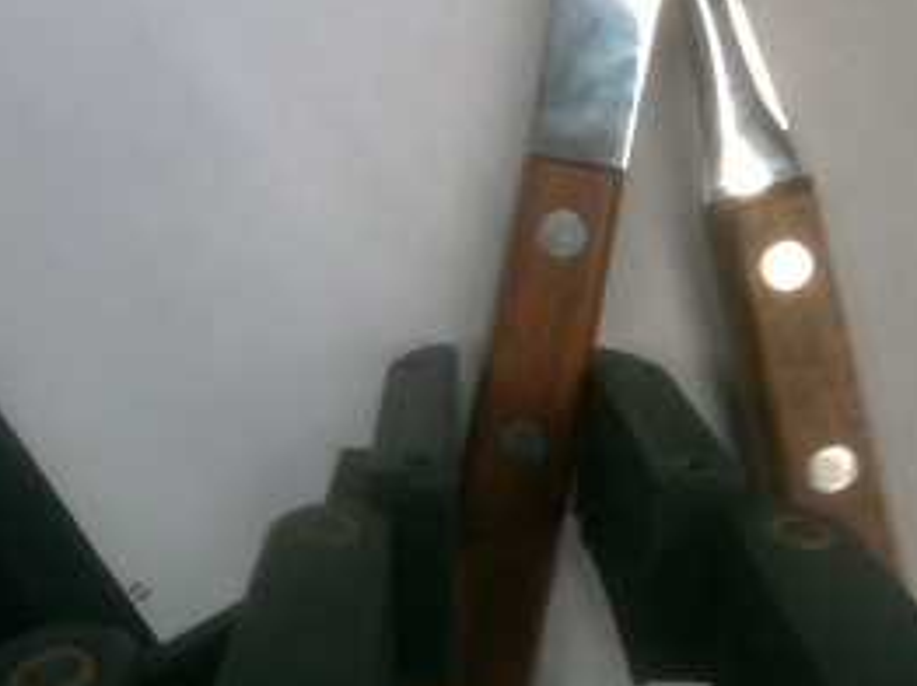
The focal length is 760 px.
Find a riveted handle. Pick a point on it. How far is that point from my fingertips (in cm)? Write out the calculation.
Where the fingertips would meet: pixel (510, 398), depth ≈ 11.2 cm
Riveted handle: pixel (813, 463), depth ≈ 9.1 cm
Forward = object depth - fingertip depth = 9.1 - 11.2 = -2.1 cm
Right of the fingertips ≈ 3.5 cm
Down from the fingertips ≈ 0.7 cm
Straight-line distance = √(forward² + right² + down²) = √((-2.1)² + 3.5² + 0.7²) = 4.1 cm
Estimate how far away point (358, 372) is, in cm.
11.1
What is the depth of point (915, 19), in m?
0.107
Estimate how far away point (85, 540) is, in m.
0.113
